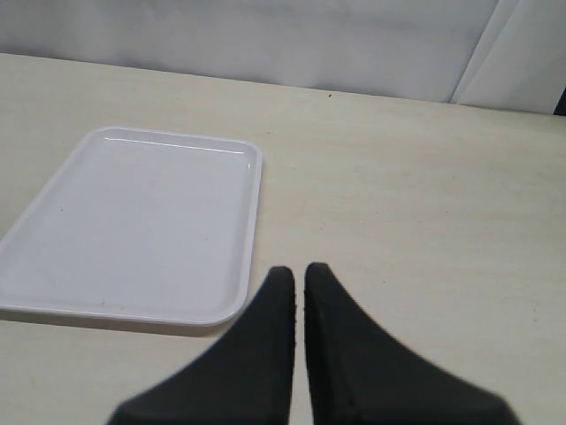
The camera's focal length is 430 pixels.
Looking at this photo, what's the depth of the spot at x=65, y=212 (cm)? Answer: 38.8 centimeters
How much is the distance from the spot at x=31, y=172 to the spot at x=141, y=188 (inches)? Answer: 4.2 inches
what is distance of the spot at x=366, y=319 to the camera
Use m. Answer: 0.085 meters
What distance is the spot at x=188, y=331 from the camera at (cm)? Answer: 30.7 centimeters
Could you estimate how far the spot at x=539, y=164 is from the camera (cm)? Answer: 56.7 centimeters
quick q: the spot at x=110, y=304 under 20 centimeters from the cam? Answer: No
